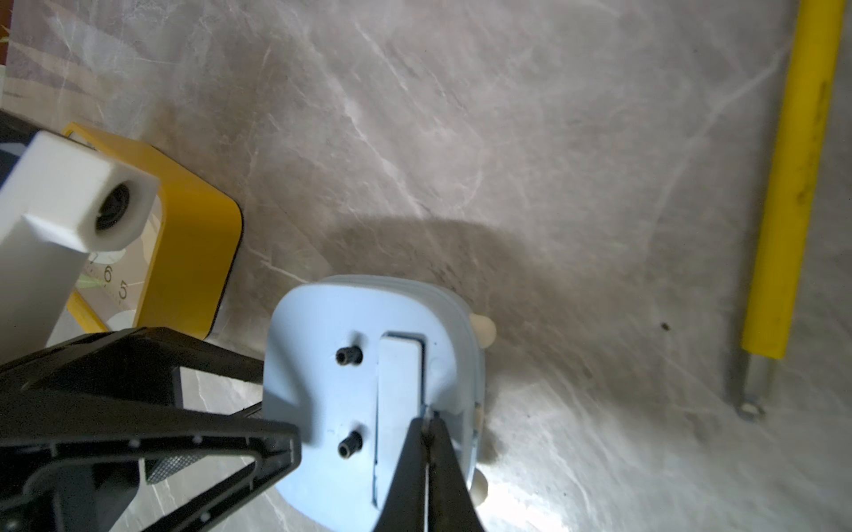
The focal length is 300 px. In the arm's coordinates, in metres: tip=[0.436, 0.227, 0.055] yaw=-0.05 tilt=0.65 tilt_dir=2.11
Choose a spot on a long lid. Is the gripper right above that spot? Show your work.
Long lid: at (400, 392)
Spot straight below the gripper: (464, 391)
Error right in the picture ≈ -0.010 m
Error up in the picture ≈ 0.011 m
Picture right, in the arm's axes = (cos(yaw), sin(yaw)) = (cos(-0.05), sin(-0.05)) = (0.999, -0.050)
Picture up, in the arm's axes = (-sin(yaw), cos(yaw)) = (0.050, 0.999)
Move = error right * picture right + error up * picture up = -0.010 * (0.999, -0.050) + 0.011 * (0.050, 0.999) = (-0.009, 0.011) m
Target = tip + move = (0.436, 0.227) + (-0.009, 0.011) = (0.427, 0.238) m
Length of the move = sqrt((-0.009)^2 + 0.011^2) = 0.014 m
Lined up (within 0.02 m)? 0.014 < 0.02, so yes
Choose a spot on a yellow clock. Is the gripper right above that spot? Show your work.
Yellow clock: at (183, 230)
Spot straight below the gripper: (464, 391)
Error right in the picture ≈ -0.149 m
Error up in the picture ≈ 0.072 m
Picture right, in the arm's axes = (cos(yaw), sin(yaw)) = (cos(-0.05), sin(-0.05)) = (0.999, -0.050)
Picture up, in the arm's axes = (-sin(yaw), cos(yaw)) = (0.050, 0.999)
Move = error right * picture right + error up * picture up = -0.149 * (0.999, -0.050) + 0.072 * (0.050, 0.999) = (-0.145, 0.079) m
Target = tip + move = (0.436, 0.227) + (-0.145, 0.079) = (0.291, 0.306) m
Length of the move = sqrt((-0.145)^2 + 0.079^2) = 0.165 m
Lined up (within 0.02 m)? 0.165 >= 0.02, so no
